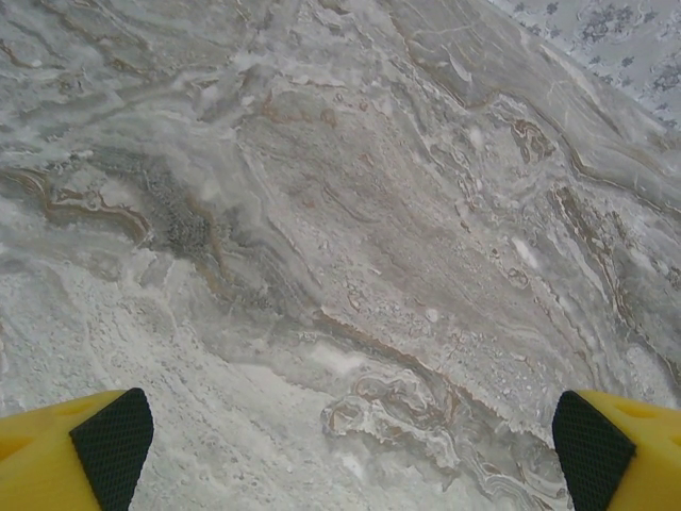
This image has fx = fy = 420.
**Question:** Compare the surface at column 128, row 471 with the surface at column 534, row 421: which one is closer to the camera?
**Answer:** the surface at column 128, row 471

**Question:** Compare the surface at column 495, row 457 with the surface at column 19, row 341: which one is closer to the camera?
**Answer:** the surface at column 19, row 341

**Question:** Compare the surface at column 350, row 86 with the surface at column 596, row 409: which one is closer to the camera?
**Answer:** the surface at column 596, row 409

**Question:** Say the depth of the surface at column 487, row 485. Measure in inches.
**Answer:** 11.3 in

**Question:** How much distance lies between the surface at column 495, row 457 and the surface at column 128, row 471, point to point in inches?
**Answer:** 10.9 in

